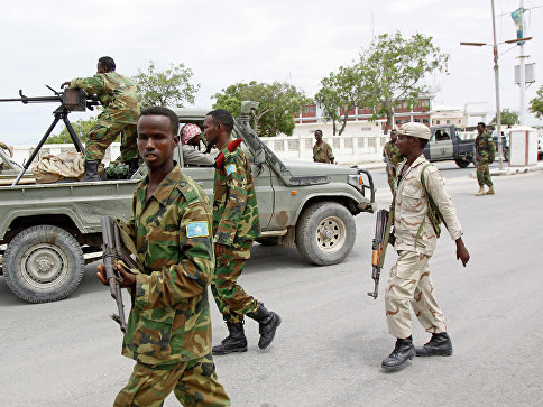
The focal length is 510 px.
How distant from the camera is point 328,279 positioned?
5880 mm

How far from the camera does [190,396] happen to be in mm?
2131

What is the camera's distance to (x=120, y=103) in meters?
5.45

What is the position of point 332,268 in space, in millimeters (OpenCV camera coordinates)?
(762, 813, 6406)

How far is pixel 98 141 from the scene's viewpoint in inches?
211

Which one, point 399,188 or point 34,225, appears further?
point 34,225

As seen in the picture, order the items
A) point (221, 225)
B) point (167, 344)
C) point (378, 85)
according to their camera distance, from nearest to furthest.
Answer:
point (167, 344)
point (221, 225)
point (378, 85)

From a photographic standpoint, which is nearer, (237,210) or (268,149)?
(237,210)

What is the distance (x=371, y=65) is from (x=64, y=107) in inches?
1605

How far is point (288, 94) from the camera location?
47720 mm

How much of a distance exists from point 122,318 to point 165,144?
2.36ft

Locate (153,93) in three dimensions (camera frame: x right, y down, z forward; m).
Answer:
(-8.67, -8.06, 36.95)

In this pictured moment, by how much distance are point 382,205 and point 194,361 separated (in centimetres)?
1019

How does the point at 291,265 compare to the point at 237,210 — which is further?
the point at 291,265

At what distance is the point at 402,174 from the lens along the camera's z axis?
374 centimetres

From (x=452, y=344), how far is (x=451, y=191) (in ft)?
38.7

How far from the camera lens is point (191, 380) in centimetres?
211

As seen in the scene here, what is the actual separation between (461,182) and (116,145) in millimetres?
14134

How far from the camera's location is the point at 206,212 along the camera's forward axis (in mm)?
2002

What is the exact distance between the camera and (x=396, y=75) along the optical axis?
43.0 metres

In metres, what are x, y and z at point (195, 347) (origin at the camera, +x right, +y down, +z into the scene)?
(-0.31, 0.58, 2.06)

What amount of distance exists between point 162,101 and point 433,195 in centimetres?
3538

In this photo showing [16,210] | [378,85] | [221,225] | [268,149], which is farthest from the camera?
[378,85]
